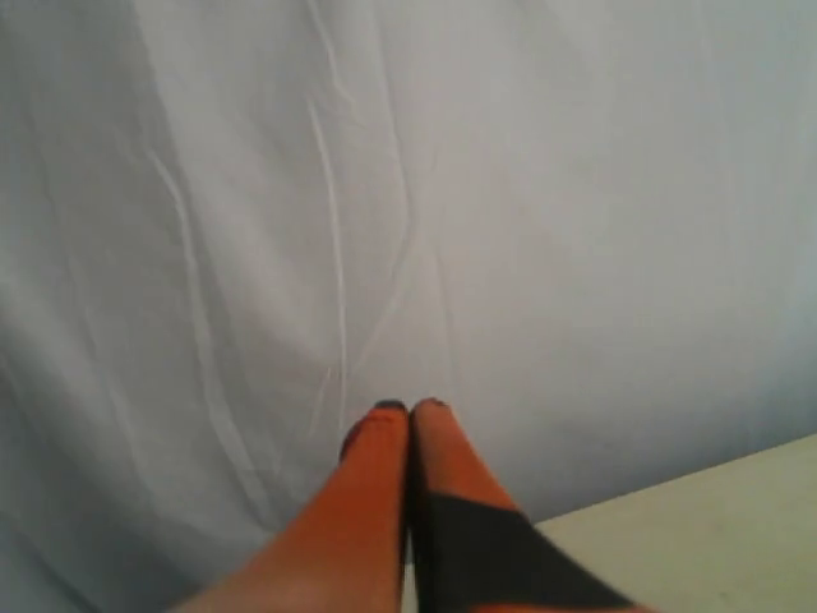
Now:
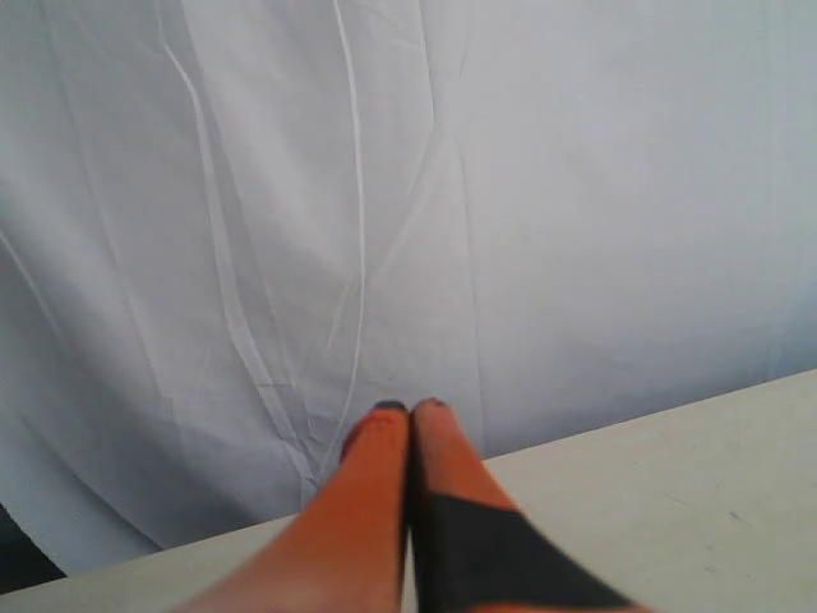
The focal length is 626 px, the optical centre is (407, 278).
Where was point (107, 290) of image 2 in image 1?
[91, 382]
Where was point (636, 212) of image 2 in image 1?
[607, 292]
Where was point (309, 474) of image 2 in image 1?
hidden
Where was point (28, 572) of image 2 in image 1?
out of view
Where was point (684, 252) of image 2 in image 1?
[656, 329]
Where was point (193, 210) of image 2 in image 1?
[178, 301]
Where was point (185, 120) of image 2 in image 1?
[172, 217]
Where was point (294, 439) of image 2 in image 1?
[276, 528]
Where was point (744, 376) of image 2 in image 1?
[724, 449]
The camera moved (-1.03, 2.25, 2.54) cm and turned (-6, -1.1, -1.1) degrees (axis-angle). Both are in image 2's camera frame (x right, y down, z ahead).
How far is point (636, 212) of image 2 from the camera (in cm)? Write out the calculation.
Match in image 1: (607, 292)
Lens distortion: small
Without the rotation = (607, 292) rotated by (6, 1.1, 1.1) degrees = (621, 230)
Disparity in y = 230 - 212 = 18 px
Pixels from centre = 230 - 278 = -48 px
Depth = (focal length · move down - pixels from centre · move ahead) / disparity = (626 · 2.25 - (-48) · 2.54) / 18 = (1408.5 - (-121.92)) / 18 = 1530.42 / 18 = 85.0 cm
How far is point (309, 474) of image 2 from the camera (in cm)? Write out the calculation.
Match in image 1: hidden, so can't triangulate
Depth ≈ 86.9 cm
